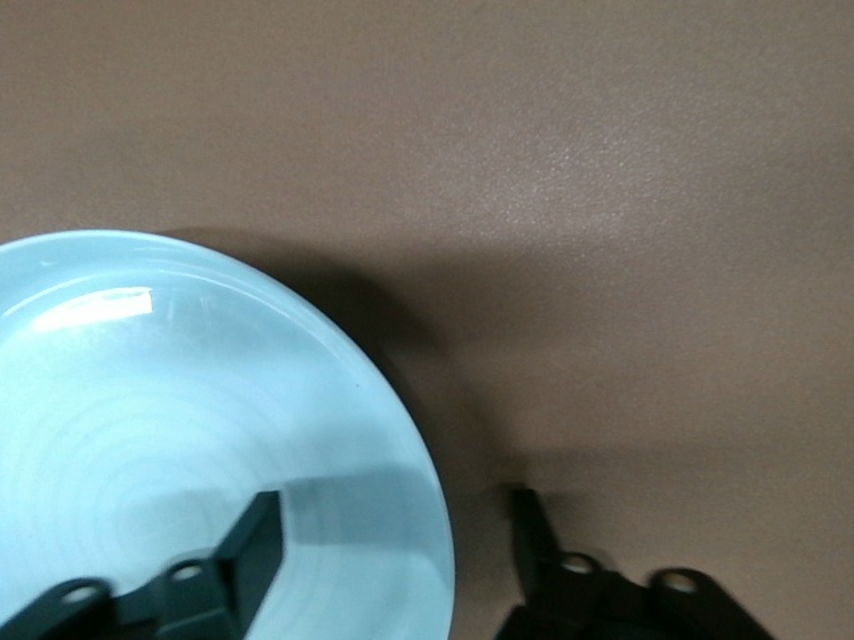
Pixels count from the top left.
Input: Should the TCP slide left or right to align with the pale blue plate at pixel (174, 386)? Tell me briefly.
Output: Left, judging by the image.
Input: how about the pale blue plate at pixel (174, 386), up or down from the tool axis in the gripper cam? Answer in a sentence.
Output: Go up.
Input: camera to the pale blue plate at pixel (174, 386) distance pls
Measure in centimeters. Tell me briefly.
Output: About 15.5 cm.
